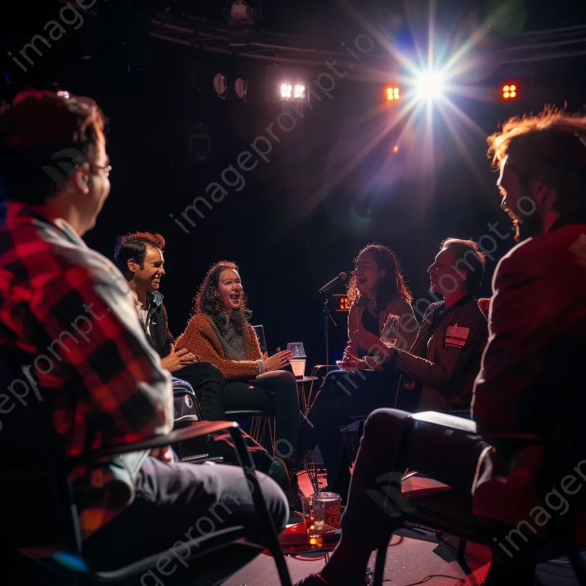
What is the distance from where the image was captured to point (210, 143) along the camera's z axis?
5789 mm

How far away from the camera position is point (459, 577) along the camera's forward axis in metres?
1.98

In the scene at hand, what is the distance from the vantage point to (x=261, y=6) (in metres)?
5.04

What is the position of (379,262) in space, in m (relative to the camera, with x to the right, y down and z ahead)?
(0.65, -0.23, 3.74)

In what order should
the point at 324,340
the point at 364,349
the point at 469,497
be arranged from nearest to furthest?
the point at 469,497 → the point at 364,349 → the point at 324,340

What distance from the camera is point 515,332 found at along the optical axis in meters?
1.16

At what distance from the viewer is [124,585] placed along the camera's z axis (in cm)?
102

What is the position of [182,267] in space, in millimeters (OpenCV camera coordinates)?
(-1402, -324, 6320)

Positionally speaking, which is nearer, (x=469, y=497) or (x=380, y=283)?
(x=469, y=497)

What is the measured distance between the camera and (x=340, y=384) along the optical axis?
11.3ft

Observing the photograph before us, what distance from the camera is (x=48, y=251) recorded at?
1012 mm

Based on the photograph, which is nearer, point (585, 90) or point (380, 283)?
point (380, 283)

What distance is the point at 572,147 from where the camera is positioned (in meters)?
1.25

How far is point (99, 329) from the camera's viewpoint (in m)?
1.01

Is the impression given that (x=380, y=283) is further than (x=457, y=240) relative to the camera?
Yes

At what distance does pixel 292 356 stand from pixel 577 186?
2835 millimetres

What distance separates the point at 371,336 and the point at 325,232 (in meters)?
4.61

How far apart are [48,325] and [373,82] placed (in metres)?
6.94

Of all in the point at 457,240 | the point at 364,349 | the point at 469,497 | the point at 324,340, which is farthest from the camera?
the point at 324,340

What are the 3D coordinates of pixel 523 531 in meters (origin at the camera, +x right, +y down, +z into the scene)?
(0.52, 0.54, 1.13)

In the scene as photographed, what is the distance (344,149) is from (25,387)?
7172 mm

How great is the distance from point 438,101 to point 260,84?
2459mm

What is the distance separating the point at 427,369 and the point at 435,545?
835mm
